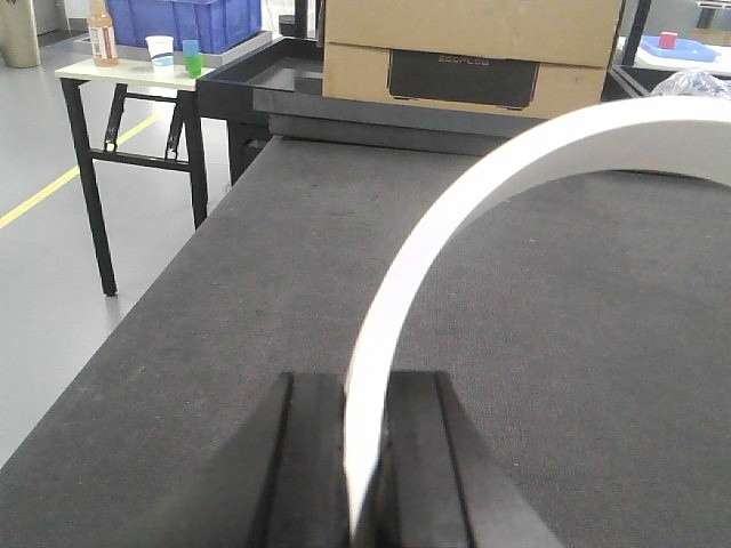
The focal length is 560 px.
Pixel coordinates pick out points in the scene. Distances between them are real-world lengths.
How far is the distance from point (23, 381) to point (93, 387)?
1321mm

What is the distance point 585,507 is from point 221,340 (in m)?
0.33

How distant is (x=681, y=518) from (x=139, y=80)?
146.6 cm

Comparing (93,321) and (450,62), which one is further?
(93,321)

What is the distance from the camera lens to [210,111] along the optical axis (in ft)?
4.76

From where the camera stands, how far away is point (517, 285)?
64.4 centimetres

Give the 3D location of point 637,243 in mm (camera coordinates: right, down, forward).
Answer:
(371, -3, 748)

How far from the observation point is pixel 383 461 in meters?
0.08

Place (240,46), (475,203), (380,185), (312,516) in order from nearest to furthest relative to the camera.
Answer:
1. (312,516)
2. (475,203)
3. (380,185)
4. (240,46)

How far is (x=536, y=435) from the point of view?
0.46 m

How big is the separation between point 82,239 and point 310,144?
5.238 feet

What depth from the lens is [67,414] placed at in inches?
17.96

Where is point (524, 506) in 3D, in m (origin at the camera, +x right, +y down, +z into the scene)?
(0.022, 0.034, 0.075)

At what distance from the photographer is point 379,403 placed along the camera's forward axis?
3.67 inches

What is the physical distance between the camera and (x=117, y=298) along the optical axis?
1.92 metres

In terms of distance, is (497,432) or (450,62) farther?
(450,62)

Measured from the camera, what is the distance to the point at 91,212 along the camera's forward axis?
179.3 centimetres

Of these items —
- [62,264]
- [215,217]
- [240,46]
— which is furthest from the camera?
[62,264]

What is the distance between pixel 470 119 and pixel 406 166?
0.14 metres

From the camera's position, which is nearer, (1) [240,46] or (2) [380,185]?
(2) [380,185]

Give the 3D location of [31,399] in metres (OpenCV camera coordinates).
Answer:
(-0.858, 0.408, 1.524)

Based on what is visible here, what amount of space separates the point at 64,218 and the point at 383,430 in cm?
261.3

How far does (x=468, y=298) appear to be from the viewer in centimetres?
61.8
